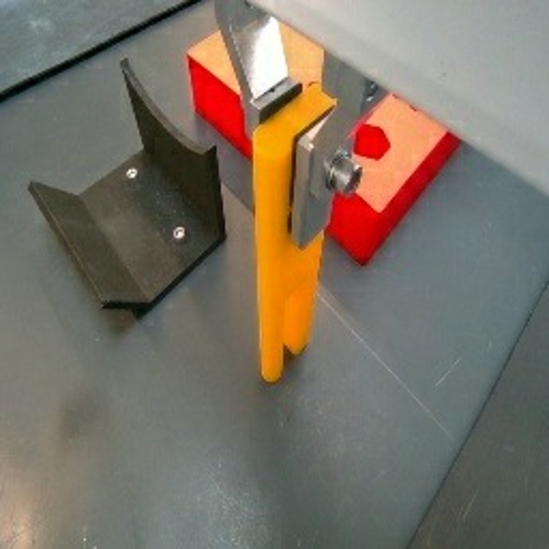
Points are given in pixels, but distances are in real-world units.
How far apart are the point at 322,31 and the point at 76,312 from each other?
0.827ft

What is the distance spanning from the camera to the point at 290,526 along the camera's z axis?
19.8 cm

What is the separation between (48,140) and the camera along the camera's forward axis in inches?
13.65

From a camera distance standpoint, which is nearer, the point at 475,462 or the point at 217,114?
the point at 475,462

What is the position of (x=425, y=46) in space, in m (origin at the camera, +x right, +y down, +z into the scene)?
(0.030, -0.033, 0.063)

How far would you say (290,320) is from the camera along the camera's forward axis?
0.218 m

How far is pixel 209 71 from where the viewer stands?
31.5 centimetres

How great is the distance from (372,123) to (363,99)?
8.01 inches

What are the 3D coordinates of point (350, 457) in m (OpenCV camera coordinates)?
(0.053, 0.087, 0.214)

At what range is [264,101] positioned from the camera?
0.124 m

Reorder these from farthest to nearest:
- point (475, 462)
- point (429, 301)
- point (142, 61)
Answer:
point (142, 61) → point (429, 301) → point (475, 462)

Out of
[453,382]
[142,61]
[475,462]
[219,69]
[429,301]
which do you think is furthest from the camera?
[142,61]

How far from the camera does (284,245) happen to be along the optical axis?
0.146 meters

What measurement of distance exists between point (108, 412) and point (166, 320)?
0.062 metres

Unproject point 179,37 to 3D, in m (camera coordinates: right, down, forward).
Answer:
(-0.117, -0.235, 0.436)

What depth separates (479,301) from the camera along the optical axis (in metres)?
0.265

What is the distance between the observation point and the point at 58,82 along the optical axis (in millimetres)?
391

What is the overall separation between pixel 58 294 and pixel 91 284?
62mm

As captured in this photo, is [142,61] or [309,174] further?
[142,61]

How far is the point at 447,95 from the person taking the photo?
0.064m

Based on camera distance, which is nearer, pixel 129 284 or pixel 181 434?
pixel 181 434

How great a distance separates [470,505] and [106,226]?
0.985 feet

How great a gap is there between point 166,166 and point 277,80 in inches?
7.97
